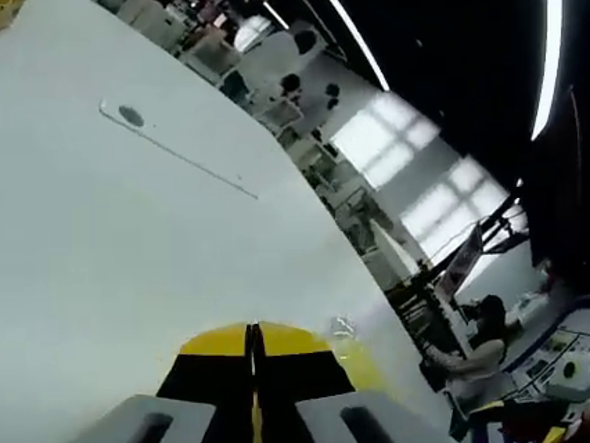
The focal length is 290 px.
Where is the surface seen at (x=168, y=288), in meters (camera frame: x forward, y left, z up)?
(0.203, 0.094, -0.053)

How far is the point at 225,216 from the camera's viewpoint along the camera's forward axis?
358mm

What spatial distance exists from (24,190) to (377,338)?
1.807 feet

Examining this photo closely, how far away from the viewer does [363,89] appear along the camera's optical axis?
5708 millimetres

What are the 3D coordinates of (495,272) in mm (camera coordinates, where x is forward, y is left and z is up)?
(3784, -3168, -878)

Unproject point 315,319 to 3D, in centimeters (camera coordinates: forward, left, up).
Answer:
(36.4, -2.8, -12.6)

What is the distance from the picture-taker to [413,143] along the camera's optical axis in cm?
499.7

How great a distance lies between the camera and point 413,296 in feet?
3.279

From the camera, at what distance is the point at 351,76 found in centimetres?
590.3

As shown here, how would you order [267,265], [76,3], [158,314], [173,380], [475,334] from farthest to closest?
1. [475,334]
2. [76,3]
3. [267,265]
4. [158,314]
5. [173,380]

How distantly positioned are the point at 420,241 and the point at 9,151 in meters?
4.992

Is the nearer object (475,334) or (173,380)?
(173,380)

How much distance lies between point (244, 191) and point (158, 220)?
237 millimetres

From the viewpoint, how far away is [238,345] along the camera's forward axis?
0.293 feet

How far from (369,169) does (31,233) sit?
5403 millimetres

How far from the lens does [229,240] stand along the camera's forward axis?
1.083 ft

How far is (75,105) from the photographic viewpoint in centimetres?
22.8

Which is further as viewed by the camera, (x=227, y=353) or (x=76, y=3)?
(x=76, y=3)

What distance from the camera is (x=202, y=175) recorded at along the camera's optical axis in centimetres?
38.3

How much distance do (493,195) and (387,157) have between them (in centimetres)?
212.5

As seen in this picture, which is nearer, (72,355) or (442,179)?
(72,355)

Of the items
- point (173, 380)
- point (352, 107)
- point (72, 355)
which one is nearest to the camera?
point (173, 380)

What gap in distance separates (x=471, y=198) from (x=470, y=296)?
1599 mm
